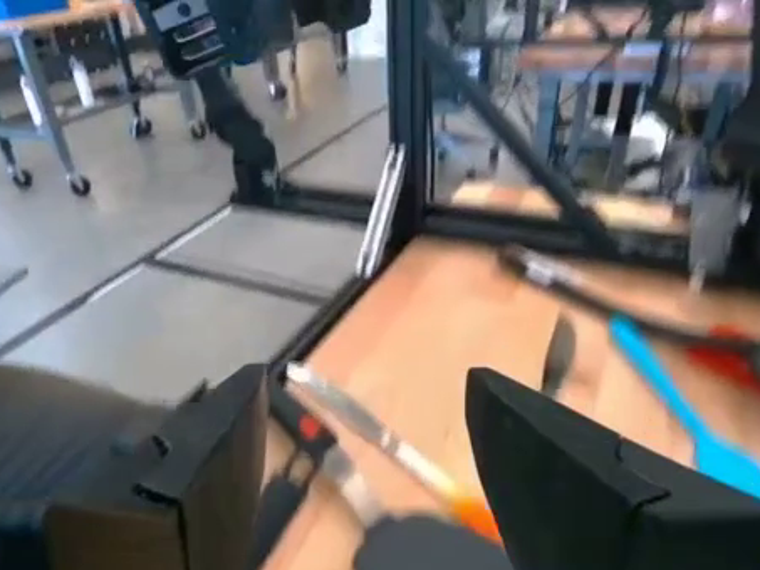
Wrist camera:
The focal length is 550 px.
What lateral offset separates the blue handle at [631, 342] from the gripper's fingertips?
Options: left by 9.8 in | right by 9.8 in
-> right by 9.8 in
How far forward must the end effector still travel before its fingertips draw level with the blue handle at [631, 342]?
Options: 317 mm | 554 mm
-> 317 mm
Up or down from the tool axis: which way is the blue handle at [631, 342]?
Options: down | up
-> down
